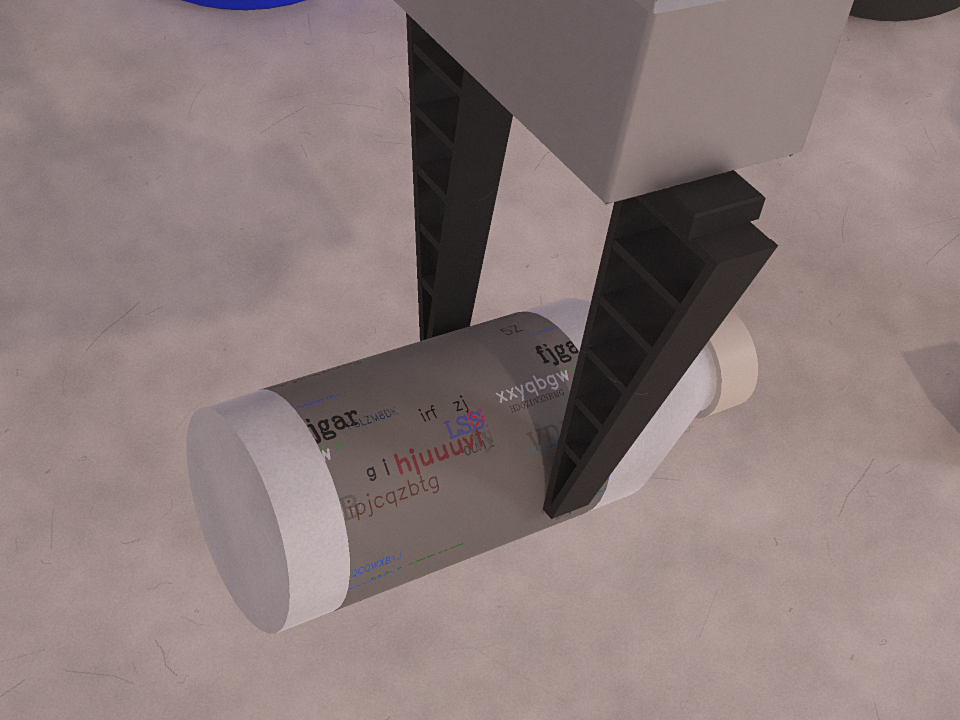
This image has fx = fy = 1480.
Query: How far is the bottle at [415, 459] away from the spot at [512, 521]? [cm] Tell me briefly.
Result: Looks like 3.4 cm.
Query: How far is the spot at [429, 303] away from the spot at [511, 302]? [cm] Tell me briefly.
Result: Looks like 21.2 cm.
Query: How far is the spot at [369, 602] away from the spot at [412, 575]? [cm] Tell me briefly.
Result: Looks like 16.3 cm.
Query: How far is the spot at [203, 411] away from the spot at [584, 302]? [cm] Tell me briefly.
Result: Looks like 10.3 cm.
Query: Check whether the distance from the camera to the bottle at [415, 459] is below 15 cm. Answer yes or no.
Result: No
